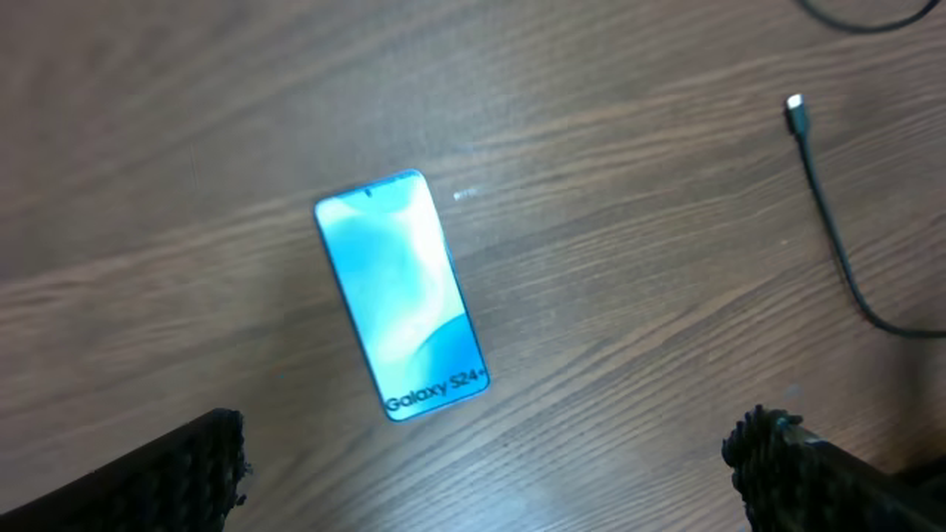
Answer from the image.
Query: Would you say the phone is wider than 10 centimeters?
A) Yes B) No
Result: B) No
